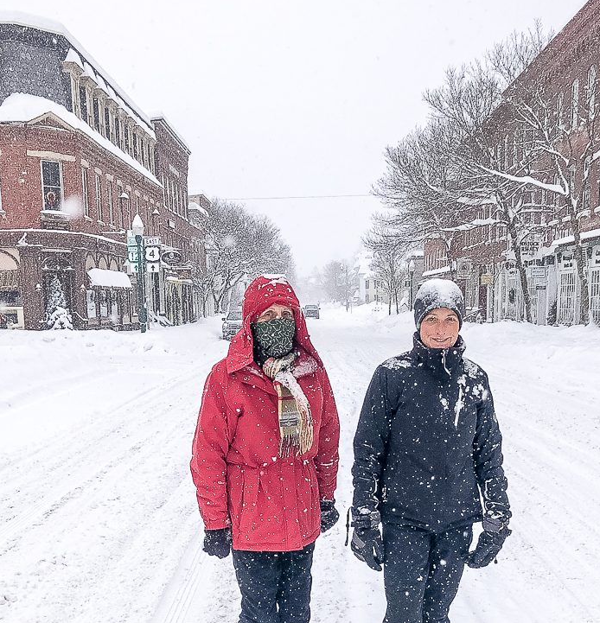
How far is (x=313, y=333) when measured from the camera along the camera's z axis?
88.1 ft

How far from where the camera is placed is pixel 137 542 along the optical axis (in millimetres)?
4026

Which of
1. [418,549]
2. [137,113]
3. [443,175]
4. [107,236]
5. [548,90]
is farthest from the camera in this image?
[137,113]

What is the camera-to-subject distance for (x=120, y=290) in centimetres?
2971

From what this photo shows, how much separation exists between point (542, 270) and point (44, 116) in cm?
2199

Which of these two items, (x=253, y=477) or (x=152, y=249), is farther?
(x=152, y=249)

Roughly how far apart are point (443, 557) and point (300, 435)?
31.5 inches

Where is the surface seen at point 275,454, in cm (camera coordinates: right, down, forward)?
(-10, 60, 226)

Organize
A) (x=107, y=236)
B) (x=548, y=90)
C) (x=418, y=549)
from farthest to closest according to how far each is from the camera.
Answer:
(x=107, y=236)
(x=548, y=90)
(x=418, y=549)

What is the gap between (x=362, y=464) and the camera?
2.23m

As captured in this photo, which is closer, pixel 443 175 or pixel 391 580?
pixel 391 580

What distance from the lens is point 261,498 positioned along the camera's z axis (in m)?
2.23

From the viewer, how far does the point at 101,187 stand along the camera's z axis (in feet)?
90.6

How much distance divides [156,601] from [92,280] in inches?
949

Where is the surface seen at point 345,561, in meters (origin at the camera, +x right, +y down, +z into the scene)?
(0.32, 1.76, 3.72)

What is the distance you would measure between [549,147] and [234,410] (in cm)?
1842

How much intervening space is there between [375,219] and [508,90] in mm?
15725

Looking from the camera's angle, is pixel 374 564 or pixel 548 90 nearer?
pixel 374 564

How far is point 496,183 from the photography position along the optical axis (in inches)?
768

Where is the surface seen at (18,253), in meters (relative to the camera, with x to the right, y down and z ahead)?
(-11.54, -2.31, 24.07)

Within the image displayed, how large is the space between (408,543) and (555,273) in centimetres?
2568

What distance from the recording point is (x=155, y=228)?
3649cm

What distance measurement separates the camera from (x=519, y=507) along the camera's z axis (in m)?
4.38
